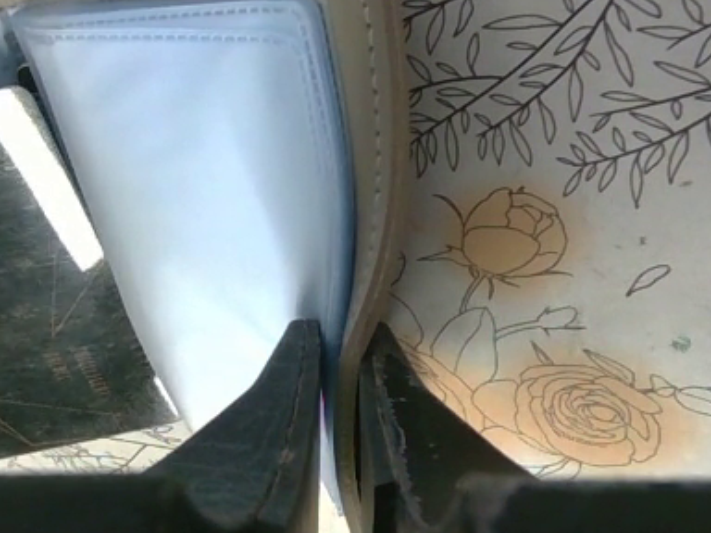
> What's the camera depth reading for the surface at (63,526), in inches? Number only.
1.3
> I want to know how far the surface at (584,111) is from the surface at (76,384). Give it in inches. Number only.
4.9
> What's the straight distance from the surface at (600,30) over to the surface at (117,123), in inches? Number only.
3.3
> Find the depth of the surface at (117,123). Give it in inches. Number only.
5.5
